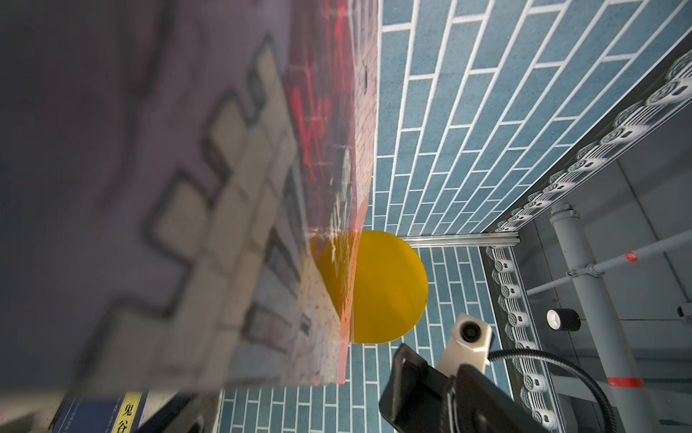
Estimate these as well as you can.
Operator: Camera-wise, point (x=442, y=288) or point (x=392, y=41), which is closer?
Robot: Point (x=392, y=41) is in front.
Operator: Of point (x=422, y=32) and point (x=407, y=329), which is a longer way from the camera?
Robot: The farther one is point (x=407, y=329).
Operator: Roughly how much farther back than point (x=475, y=22) is point (x=402, y=105)?
Robot: 91 millimeters, approximately.
